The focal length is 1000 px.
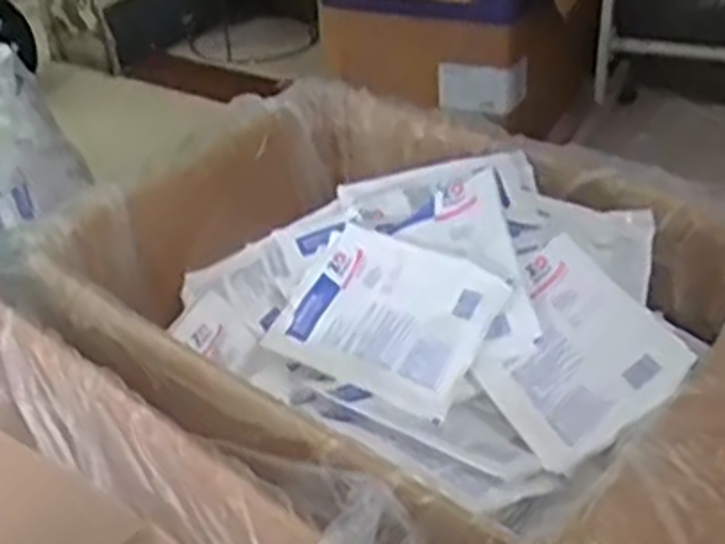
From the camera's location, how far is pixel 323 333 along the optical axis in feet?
2.738

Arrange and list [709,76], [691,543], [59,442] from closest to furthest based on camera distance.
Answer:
[691,543] < [59,442] < [709,76]

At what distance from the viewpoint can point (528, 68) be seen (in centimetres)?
211.7

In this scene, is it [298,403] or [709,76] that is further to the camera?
[709,76]

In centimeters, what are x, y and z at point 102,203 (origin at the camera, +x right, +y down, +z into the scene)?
(-25.6, -6.8, 98.3)

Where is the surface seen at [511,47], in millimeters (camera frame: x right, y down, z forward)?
(304, -459, 2058)

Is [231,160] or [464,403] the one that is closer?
[464,403]

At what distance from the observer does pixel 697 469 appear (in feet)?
2.165

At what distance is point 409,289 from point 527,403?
139mm

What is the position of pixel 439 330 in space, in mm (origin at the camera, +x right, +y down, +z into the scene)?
(61, 46, 798)

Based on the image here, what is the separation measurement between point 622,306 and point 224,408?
0.308 meters

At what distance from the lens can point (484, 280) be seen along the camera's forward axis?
0.802 metres

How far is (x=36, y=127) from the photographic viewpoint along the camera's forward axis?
5.888ft

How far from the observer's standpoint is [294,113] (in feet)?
3.811

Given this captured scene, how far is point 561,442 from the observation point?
0.737 meters

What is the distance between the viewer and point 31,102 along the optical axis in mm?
1841

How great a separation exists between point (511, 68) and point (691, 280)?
123.5 cm

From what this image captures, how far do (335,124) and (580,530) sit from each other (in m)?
0.678

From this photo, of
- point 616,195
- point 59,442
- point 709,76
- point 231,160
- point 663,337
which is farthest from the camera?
point 709,76

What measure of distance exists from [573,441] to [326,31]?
1.707 meters

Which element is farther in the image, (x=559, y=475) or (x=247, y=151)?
(x=247, y=151)

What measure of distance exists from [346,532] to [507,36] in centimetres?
158.4

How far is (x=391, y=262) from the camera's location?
2.793ft
